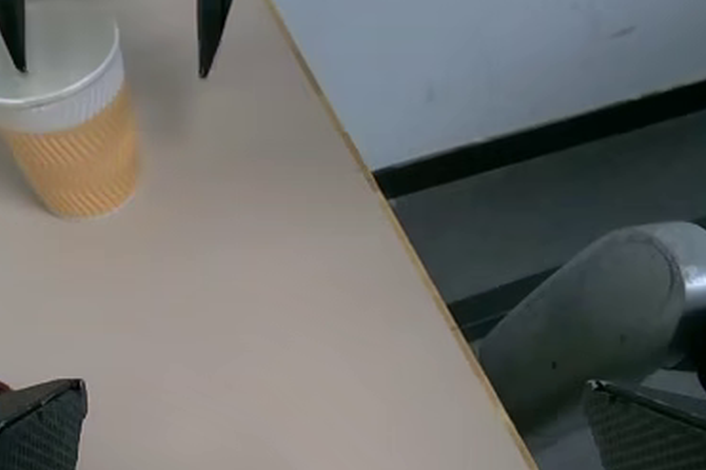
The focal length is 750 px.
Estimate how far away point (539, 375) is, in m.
0.535
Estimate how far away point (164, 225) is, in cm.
36.8
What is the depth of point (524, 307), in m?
0.563
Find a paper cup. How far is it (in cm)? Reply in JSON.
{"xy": [65, 115], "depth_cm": 31.9}
